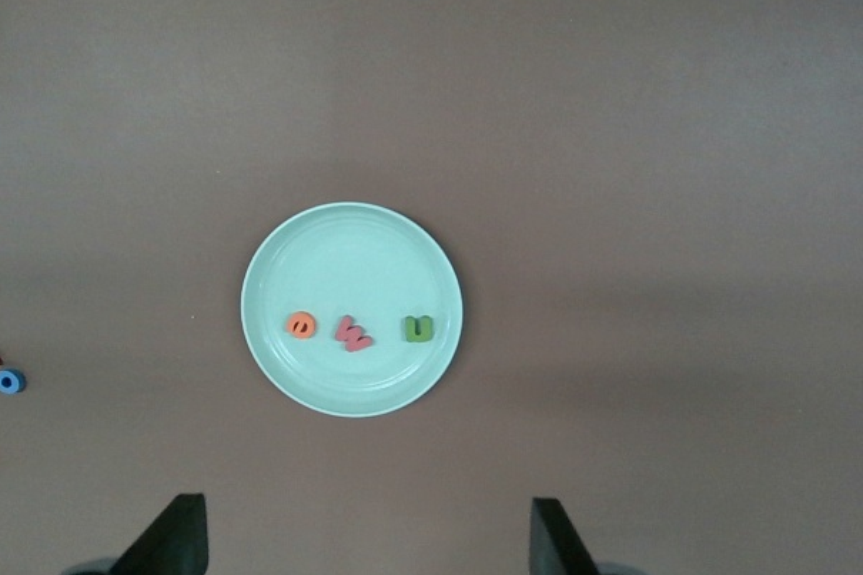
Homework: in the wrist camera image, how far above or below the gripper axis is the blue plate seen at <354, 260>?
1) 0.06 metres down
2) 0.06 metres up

2)

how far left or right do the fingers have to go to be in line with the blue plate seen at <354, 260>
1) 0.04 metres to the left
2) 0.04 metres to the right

1)

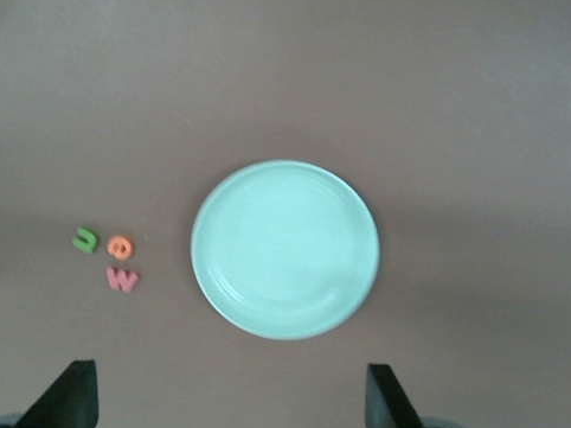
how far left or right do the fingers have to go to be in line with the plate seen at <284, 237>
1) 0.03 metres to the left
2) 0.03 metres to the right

2)

